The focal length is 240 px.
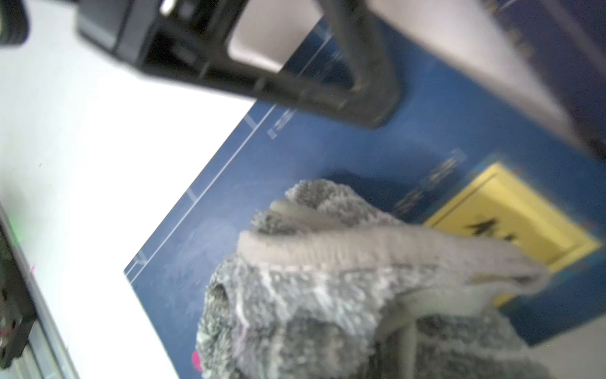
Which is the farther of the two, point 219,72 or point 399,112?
point 399,112

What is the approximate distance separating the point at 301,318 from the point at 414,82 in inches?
3.52

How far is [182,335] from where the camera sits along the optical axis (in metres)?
0.13

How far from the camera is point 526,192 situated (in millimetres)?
82

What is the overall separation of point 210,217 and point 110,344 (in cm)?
13.2

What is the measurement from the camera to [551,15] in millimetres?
82

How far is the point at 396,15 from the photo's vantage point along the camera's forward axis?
0.10 meters

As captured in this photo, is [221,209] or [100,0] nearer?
[100,0]

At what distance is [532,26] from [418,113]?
0.04 metres

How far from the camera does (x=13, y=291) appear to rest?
215 millimetres

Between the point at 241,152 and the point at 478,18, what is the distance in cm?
11.0

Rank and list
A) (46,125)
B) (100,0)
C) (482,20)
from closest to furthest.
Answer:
(100,0) < (482,20) < (46,125)

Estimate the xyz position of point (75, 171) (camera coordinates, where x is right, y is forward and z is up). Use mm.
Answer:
(-196, 189, 14)

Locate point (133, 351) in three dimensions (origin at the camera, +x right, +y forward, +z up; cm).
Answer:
(-11.6, 15.5, -10.3)

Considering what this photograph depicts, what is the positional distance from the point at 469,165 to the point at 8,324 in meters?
0.38

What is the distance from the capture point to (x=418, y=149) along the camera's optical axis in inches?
3.69

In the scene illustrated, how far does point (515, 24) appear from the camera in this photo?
85mm

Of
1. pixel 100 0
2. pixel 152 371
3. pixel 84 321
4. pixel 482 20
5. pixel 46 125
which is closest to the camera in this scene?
pixel 100 0

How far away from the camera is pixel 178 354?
135 mm

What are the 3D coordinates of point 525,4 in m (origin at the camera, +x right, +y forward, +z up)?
(0.075, 0.084, 0.058)

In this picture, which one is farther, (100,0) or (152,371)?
(152,371)

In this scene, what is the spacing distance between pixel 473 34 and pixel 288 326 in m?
0.11

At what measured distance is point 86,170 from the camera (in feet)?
0.60
